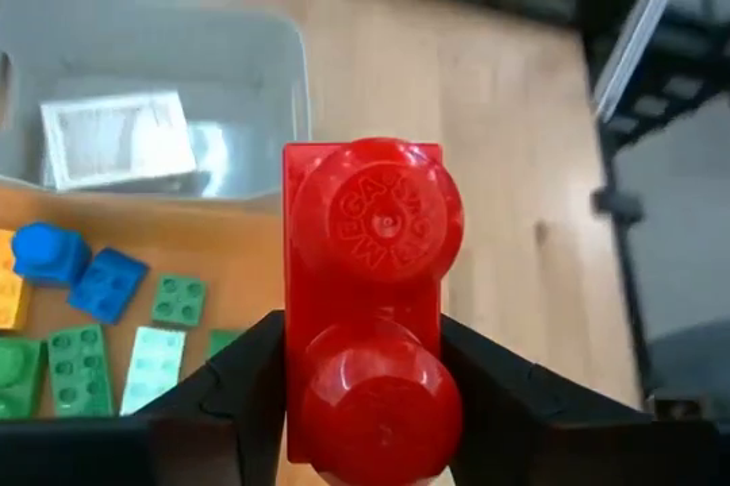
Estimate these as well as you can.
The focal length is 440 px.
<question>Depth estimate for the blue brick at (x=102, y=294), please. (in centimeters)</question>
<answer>28.5 cm</answer>
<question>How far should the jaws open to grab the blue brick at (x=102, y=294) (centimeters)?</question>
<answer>3.4 cm</answer>
